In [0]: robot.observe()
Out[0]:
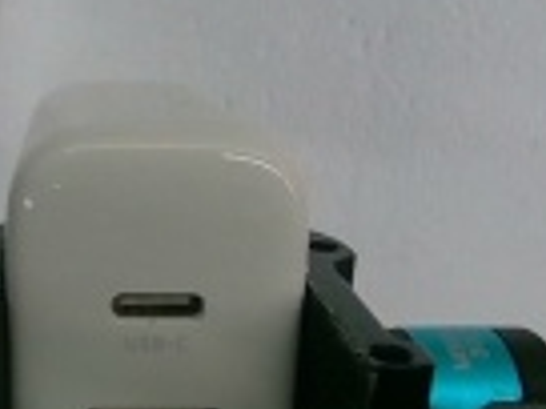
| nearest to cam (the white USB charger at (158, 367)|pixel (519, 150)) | the white USB charger at (158, 367) |
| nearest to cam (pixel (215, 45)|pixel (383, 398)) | pixel (383, 398) |
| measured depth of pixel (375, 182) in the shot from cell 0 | 10 inches |
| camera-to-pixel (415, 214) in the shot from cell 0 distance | 11 inches |
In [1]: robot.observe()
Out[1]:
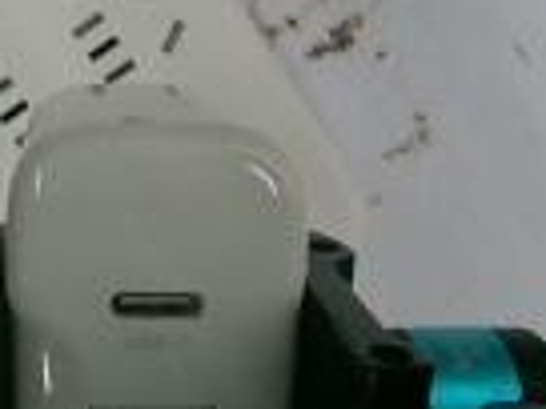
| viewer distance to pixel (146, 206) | 3 inches |
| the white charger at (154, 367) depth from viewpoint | 4 inches |
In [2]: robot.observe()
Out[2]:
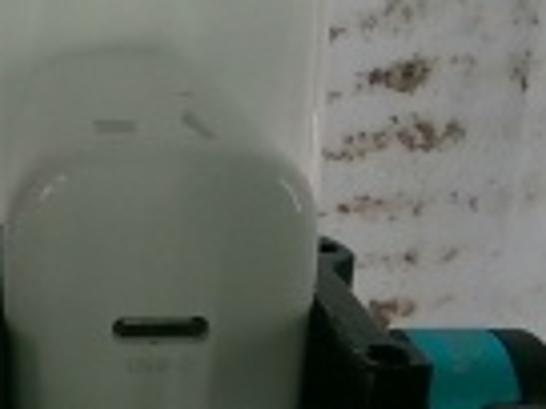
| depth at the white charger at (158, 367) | 3 inches |
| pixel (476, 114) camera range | 7 inches |
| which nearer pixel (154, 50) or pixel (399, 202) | pixel (154, 50) |
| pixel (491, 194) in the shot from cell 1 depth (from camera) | 10 inches |
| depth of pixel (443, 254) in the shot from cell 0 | 11 inches |
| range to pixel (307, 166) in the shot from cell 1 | 8 inches |
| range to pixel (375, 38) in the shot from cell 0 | 10 inches |
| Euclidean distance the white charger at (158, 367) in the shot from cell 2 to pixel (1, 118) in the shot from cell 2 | 2 inches |
